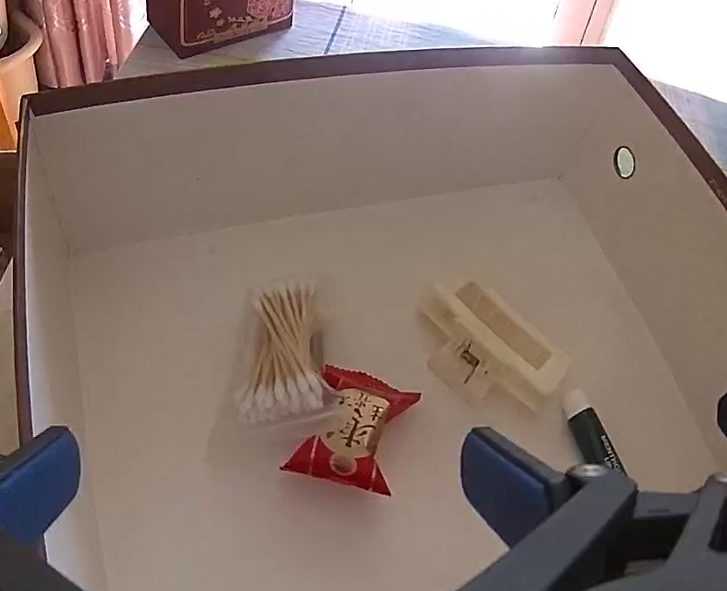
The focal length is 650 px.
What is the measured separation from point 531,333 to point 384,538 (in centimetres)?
13.1

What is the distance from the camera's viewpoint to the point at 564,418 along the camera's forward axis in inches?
13.16

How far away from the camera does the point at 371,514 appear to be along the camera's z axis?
0.292 m

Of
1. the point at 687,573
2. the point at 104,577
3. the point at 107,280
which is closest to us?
the point at 687,573

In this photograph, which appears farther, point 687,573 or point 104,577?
point 104,577

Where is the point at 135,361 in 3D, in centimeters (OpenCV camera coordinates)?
(-11.6, 3.4, 31.6)

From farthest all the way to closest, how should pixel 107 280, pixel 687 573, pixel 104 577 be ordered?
pixel 107 280, pixel 104 577, pixel 687 573

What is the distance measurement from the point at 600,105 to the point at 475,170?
8.9cm

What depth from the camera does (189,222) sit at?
1.161 ft

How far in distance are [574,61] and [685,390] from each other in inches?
7.90

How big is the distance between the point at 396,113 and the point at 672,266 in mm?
186

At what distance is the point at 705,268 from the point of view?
331 millimetres

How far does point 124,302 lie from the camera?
0.332 m

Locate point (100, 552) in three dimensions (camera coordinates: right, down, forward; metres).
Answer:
(-0.117, 0.118, 0.261)

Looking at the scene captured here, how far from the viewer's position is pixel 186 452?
0.295 metres

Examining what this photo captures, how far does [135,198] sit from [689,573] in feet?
1.039

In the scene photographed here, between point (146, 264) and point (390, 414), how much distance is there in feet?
0.517

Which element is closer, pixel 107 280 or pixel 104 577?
pixel 104 577

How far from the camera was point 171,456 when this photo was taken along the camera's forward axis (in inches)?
11.53

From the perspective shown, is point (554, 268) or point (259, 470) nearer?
point (259, 470)

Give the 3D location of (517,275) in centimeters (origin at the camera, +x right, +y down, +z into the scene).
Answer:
(9.3, -1.2, 38.1)

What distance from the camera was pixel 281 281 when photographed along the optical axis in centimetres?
35.3

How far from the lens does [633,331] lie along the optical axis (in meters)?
0.374
